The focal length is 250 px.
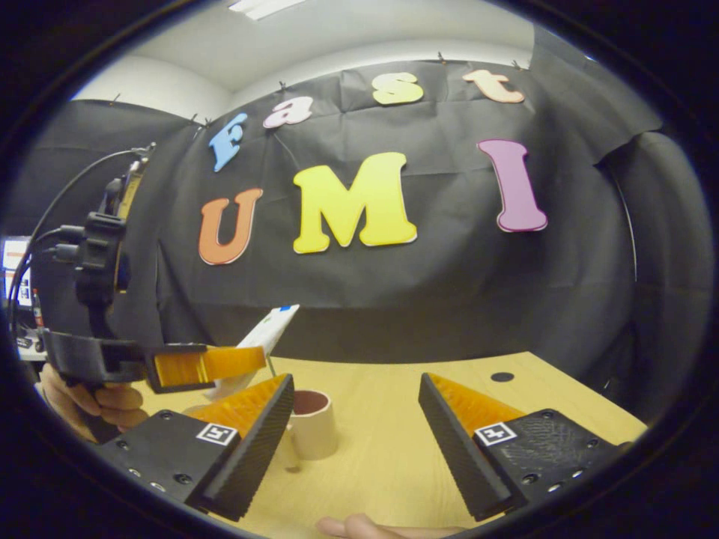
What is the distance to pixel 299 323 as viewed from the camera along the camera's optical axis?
60.1cm

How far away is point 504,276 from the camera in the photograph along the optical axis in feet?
1.551

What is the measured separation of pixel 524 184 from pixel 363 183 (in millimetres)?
426

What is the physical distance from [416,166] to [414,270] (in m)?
0.317

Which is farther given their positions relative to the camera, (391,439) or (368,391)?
(368,391)

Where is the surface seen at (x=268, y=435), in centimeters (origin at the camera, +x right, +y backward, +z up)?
(-4.2, -7.9, -8.7)

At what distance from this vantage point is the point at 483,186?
49.2 centimetres

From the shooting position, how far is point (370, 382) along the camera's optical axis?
1.463ft

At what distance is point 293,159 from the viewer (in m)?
0.709

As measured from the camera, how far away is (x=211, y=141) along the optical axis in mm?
865

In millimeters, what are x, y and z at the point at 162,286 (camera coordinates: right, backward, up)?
(-884, -799, -77)

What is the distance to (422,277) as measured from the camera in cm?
52.7

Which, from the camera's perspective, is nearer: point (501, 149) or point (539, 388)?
point (539, 388)

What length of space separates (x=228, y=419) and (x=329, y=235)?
1.898 ft

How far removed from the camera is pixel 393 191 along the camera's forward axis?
58.3 cm

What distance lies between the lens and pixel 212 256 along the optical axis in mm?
740

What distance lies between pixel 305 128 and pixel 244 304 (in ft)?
2.374

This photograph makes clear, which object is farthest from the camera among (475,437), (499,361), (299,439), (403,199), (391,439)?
(403,199)

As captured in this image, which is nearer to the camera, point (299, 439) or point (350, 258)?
point (299, 439)

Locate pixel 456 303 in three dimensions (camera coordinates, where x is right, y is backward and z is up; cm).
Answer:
(21.9, -50.5, -8.6)

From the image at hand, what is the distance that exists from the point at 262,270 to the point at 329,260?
219 mm

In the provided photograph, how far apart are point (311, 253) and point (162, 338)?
87.6cm

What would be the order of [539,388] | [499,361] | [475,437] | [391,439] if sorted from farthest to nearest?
[499,361]
[539,388]
[391,439]
[475,437]
